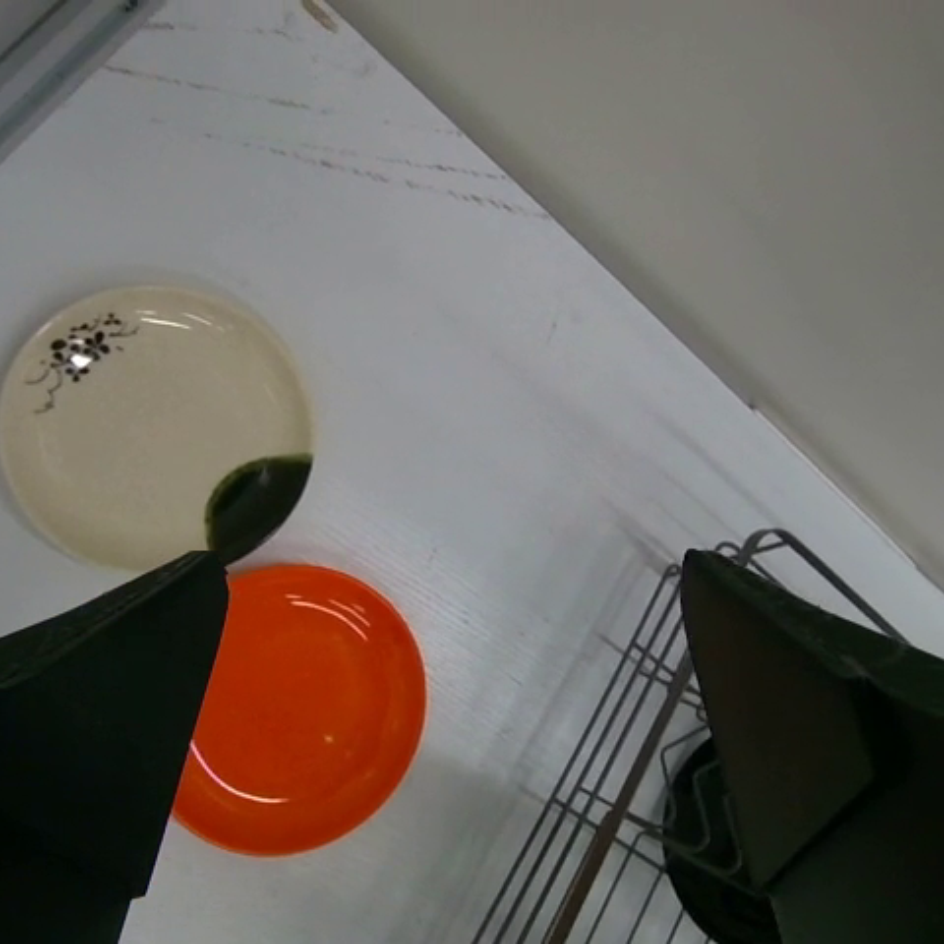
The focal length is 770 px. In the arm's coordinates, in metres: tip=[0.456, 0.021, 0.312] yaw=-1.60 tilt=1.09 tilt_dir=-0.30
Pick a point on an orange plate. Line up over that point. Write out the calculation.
Orange plate: pixel (311, 712)
Spot straight below the gripper: (217, 579)
Offset right in the picture ≈ 0.052 m
Offset up in the picture ≈ -0.073 m
Picture right, in the arm's axes = (cos(yaw), sin(yaw)) = (cos(-1.60), sin(-1.60)) = (-0.029, -1.000)
Picture up, in the arm's axes = (-sin(yaw), cos(yaw)) = (1.000, -0.029)
Move = offset right × picture right + offset up × picture up = 0.052 × (-0.029, -1.000) + (-0.073) × (1.000, -0.029) = (-0.075, -0.050) m
Goal = tip + move = (0.456, 0.021) + (-0.075, -0.050) = (0.381, -0.029) m
Length of the move = √((-0.075)² + (-0.050)²) = 0.090 m
Lined up before moving (within 0.02 m)? 0.090 ≥ 0.02, so no
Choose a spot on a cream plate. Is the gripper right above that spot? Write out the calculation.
Cream plate: pixel (154, 413)
Spot straight below the gripper: (217, 579)
Offset right in the picture ≈ -0.036 m
Offset up in the picture ≈ 0.086 m
Picture right, in the arm's axes = (cos(yaw), sin(yaw)) = (cos(-1.60), sin(-1.60)) = (-0.029, -1.000)
Picture up, in the arm's axes = (-sin(yaw), cos(yaw)) = (1.000, -0.029)
Move = offset right × picture right + offset up × picture up = -0.036 × (-0.029, -1.000) + 0.086 × (1.000, -0.029) = (0.087, 0.034) m
Goal = tip + move = (0.456, 0.021) + (0.087, 0.034) = (0.543, 0.055) m
Length of the move = √(0.087² + 0.034²) = 0.093 m
Lined up (within 0.02 m)? 0.093 ≥ 0.02, so no
